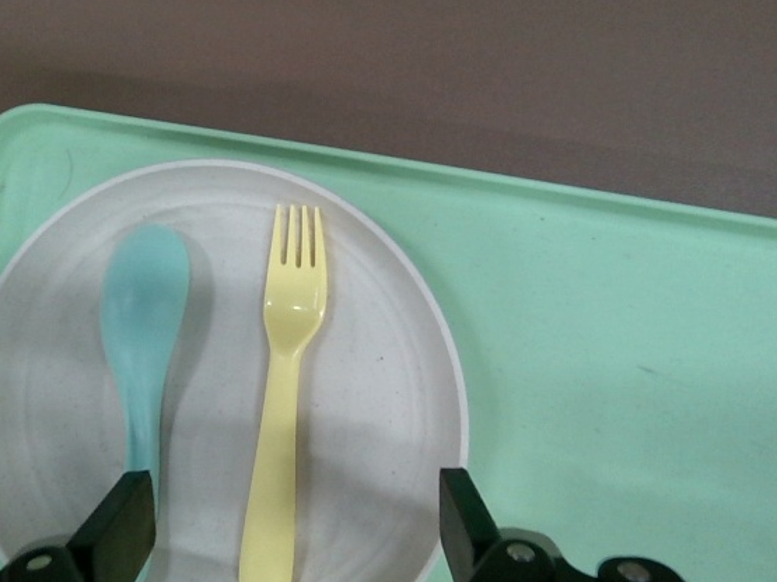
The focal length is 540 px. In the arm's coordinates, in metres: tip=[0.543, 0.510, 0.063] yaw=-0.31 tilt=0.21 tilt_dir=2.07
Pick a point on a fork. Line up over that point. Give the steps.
Fork: at (279, 413)
Where the gripper would land: (325, 439)
Error right in the image: about -0.019 m
Error up in the image: about 0.012 m
Image right, in the arm's axes = (cos(yaw), sin(yaw)) = (cos(-0.31), sin(-0.31)) = (0.952, -0.305)
Image up, in the arm's axes = (-sin(yaw), cos(yaw)) = (0.305, 0.952)
Move = error right * image right + error up * image up = -0.019 * (0.952, -0.305) + 0.012 * (0.305, 0.952) = (-0.014, 0.017) m
New position = tip + move = (0.543, 0.510) + (-0.014, 0.017) = (0.529, 0.527) m
Distance to move = sqrt((-0.014)^2 + 0.017^2) = 0.022 m
Already lined up (within 0.02 m)? 0.022 >= 0.02, so no
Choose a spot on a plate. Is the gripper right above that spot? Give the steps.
Plate: at (387, 354)
Where the gripper would land: (325, 439)
Error right in the image: about 0.025 m
Error up in the image: about 0.034 m
Image right, in the arm's axes = (cos(yaw), sin(yaw)) = (cos(-0.31), sin(-0.31)) = (0.952, -0.305)
Image up, in the arm's axes = (-sin(yaw), cos(yaw)) = (0.305, 0.952)
Move = error right * image right + error up * image up = 0.025 * (0.952, -0.305) + 0.034 * (0.305, 0.952) = (0.034, 0.025) m
New position = tip + move = (0.543, 0.510) + (0.034, 0.025) = (0.577, 0.535) m
Distance to move = sqrt(0.034^2 + 0.025^2) = 0.042 m
Lined up (within 0.02 m)? 0.042 >= 0.02, so no
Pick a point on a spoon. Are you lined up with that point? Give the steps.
Spoon: at (143, 329)
Where the gripper would land: (325, 439)
Error right in the image: about -0.069 m
Error up in the image: about 0.046 m
Image right, in the arm's axes = (cos(yaw), sin(yaw)) = (cos(-0.31), sin(-0.31)) = (0.952, -0.305)
Image up, in the arm's axes = (-sin(yaw), cos(yaw)) = (0.305, 0.952)
Move = error right * image right + error up * image up = -0.069 * (0.952, -0.305) + 0.046 * (0.305, 0.952) = (-0.052, 0.065) m
New position = tip + move = (0.543, 0.510) + (-0.052, 0.065) = (0.491, 0.575) m
Distance to move = sqrt((-0.052)^2 + 0.065^2) = 0.083 m
Lined up (within 0.02 m)? 0.083 >= 0.02, so no
